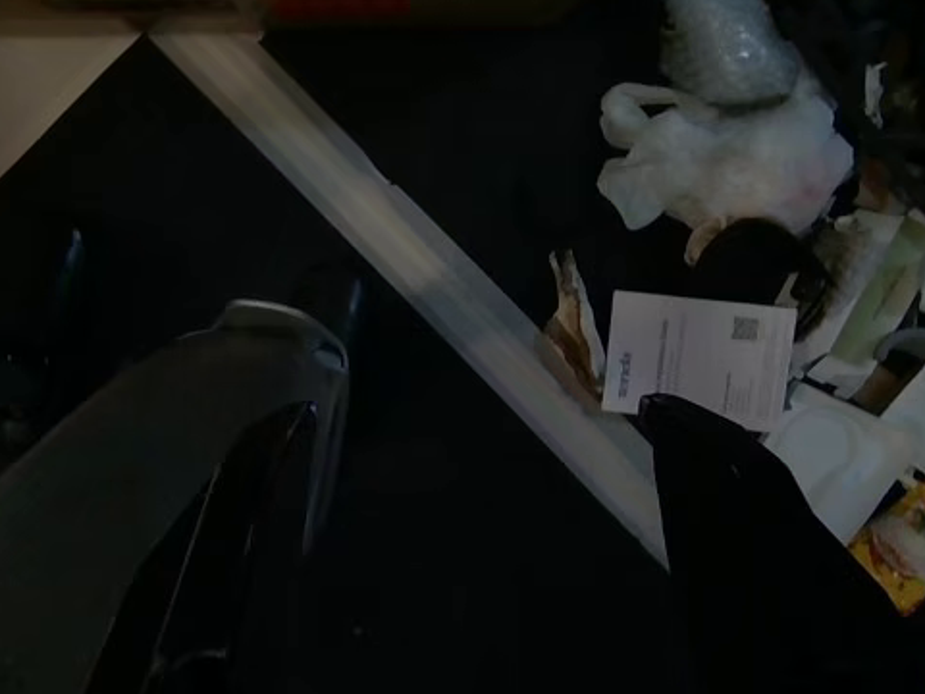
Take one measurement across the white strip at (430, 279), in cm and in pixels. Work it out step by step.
Physical size ≈ 5.9 cm
Opposite edges: (408, 301), (459, 251)
Size in the image = √((459 − 408)² + (301 − 251)²) = 71 px
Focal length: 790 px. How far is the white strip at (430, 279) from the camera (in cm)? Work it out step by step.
Depth = focal length × physical size ÷ size in the image = 790 × 5.9 ÷ 71 = 65.6 cm
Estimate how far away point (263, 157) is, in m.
0.646
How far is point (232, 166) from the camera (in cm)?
64.9
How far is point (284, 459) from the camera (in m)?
0.090
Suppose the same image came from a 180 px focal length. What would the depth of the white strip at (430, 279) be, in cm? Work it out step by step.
Depth = focal length × physical size ÷ size in the image = 180 × 5.9 ÷ 71 = 15.0 cm
